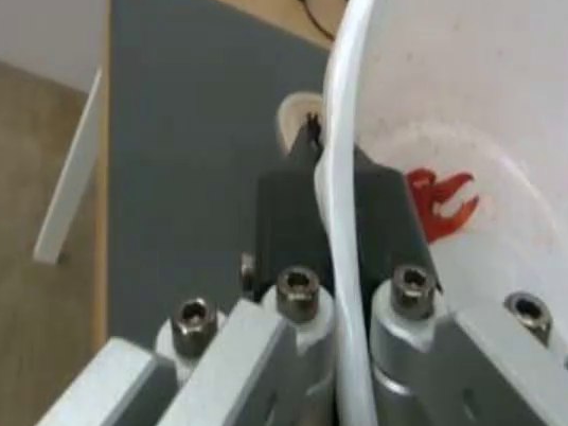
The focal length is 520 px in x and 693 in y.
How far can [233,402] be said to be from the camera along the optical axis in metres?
0.070

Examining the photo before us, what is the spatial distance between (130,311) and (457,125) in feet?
0.996

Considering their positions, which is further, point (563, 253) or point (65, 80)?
point (65, 80)

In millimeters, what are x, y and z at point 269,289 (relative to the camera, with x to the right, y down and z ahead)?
(-3, 11, 100)

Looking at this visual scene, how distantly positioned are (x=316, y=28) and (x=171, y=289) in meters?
0.496

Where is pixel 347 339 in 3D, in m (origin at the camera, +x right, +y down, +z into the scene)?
(0.012, 0.017, 0.097)

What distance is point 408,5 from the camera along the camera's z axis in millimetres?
163

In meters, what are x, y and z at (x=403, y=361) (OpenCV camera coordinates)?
(0.021, 0.019, 0.091)

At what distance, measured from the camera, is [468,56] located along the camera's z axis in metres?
0.183

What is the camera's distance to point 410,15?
16.5 cm

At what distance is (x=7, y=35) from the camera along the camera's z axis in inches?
54.18

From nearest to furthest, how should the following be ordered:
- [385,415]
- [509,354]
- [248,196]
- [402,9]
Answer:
1. [509,354]
2. [385,415]
3. [402,9]
4. [248,196]

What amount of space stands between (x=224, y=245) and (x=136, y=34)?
9.25 inches

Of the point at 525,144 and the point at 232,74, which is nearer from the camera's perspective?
the point at 525,144

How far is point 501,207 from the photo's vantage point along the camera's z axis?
202 millimetres

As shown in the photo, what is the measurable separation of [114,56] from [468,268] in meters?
0.468

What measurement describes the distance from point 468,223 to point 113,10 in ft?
1.675

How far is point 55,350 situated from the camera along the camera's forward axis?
3.669 feet

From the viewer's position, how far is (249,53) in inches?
27.04

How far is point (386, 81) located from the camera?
6.87 inches

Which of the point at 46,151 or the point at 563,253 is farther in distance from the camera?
the point at 46,151

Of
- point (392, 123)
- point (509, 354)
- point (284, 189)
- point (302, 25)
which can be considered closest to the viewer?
point (509, 354)

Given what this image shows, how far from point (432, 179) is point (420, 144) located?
1.1 centimetres
